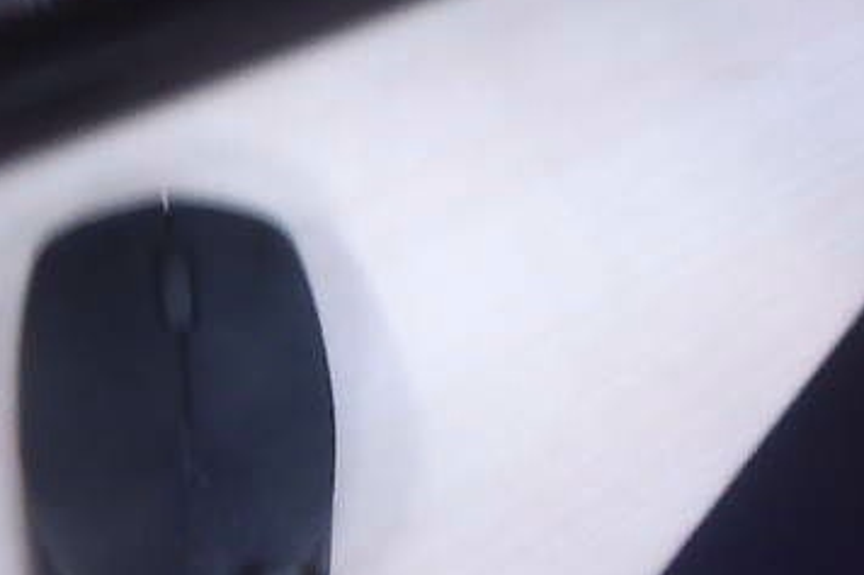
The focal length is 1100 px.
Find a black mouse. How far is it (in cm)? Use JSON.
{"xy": [178, 440], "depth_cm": 20.3}
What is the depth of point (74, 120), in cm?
24.5
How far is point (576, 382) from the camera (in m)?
0.26
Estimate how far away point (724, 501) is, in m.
0.26
